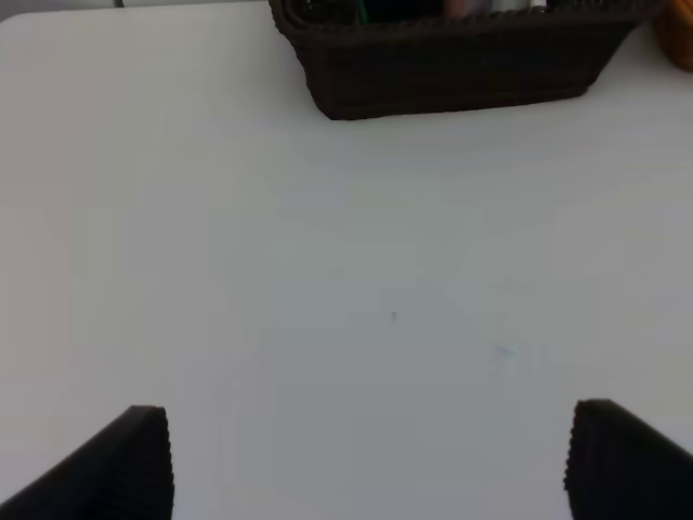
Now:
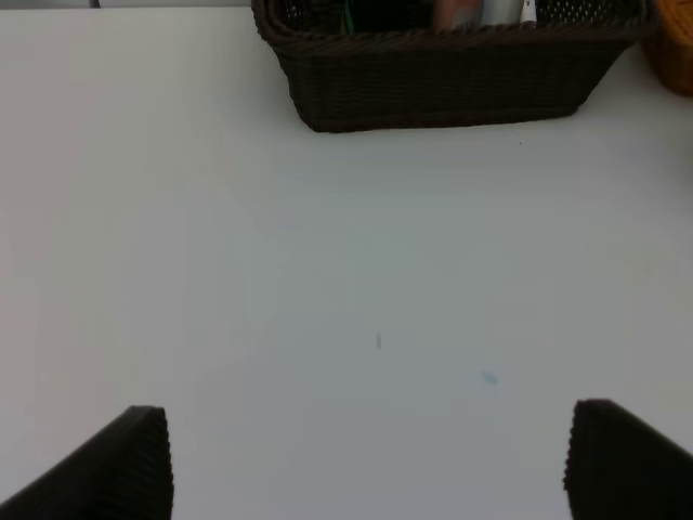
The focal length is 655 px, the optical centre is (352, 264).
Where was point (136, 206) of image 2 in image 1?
[165, 196]
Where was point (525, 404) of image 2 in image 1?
[539, 374]
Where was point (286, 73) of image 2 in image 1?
[303, 64]
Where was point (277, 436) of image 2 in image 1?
[304, 408]
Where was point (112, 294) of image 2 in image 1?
[145, 279]
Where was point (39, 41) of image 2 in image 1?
[66, 41]
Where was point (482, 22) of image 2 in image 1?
[492, 8]
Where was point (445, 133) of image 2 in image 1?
[458, 118]
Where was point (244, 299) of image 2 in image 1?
[268, 281]
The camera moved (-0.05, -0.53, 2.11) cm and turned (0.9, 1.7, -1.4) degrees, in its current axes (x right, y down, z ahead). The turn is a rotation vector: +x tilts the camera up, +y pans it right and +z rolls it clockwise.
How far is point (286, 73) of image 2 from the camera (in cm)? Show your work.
Same point in image 1: (303, 64)
Lens distortion: small
With the camera's turn undone = (303, 64) rotated by (-0.9, -1.7, 1.4) degrees = (288, 73)
Disparity in x = 288 - 286 = 2 px, too small to triangulate
Depth by eye ~ 48.9 cm
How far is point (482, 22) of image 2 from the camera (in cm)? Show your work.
Same point in image 1: (492, 8)
Lens distortion: small
With the camera's turn undone = (492, 8) rotated by (-0.9, -1.7, 1.4) degrees = (477, 24)
Disparity in x = 477 - 482 = -5 px, too small to triangulate
Depth by eye ~ 49.2 cm
